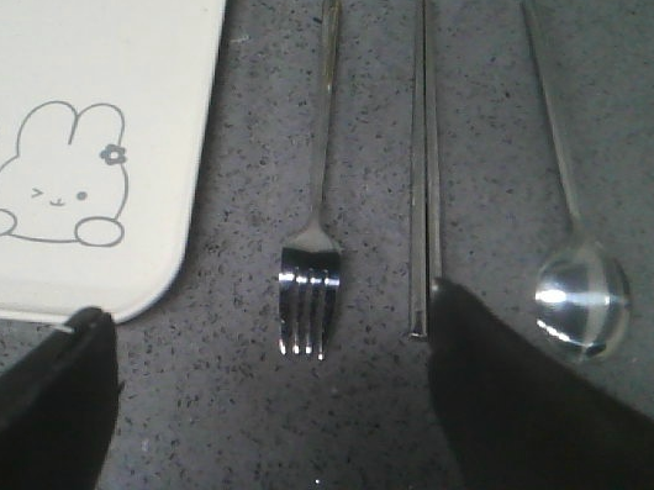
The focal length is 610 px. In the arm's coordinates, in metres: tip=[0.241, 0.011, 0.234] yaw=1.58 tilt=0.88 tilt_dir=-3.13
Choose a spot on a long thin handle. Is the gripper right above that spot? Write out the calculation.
Long thin handle: pixel (331, 9)
Spot straight below the gripper: (282, 436)
Gap right in the image ≈ 0.031 m
Gap up in the image ≈ 0.204 m
Image right, in the arm's axes = (cos(yaw), sin(yaw)) = (cos(1.58), sin(1.58)) = (-0.009, 1.000)
Image up, in the arm's axes = (-sin(yaw), cos(yaw)) = (-1.000, -0.009)
Move = gap right × image right + gap up × image up = 0.031 × (-0.009, 1.000) + 0.204 × (-1.000, -0.009) = (-0.204, 0.029) m
Goal = tip + move = (0.241, 0.011) + (-0.204, 0.029) = (0.037, 0.040) m
Length of the move = √((-0.204)² + 0.029²) = 0.206 m
Lined up (within 0.02 m)? 0.206 ≥ 0.02, so no
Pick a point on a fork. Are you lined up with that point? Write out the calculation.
Fork: pixel (311, 254)
Spot straight below the gripper: (282, 436)
Gap right in the image ≈ 0.014 m
Gap up in the image ≈ 0.068 m
Image right, in the arm's axes = (cos(yaw), sin(yaw)) = (cos(1.58), sin(1.58)) = (-0.009, 1.000)
Image up, in the arm's axes = (-sin(yaw), cos(yaw)) = (-1.000, -0.009)
Move = gap right × image right + gap up × image up = 0.014 × (-0.009, 1.000) + 0.068 × (-1.000, -0.009) = (-0.068, 0.013) m
Goal = tip + move = (0.241, 0.011) + (-0.068, 0.013) = (0.173, 0.024) m
Length of the move = √((-0.068)² + 0.013²) = 0.069 m
Lined up (within 0.02 m)? 0.069 ≥ 0.02, so no
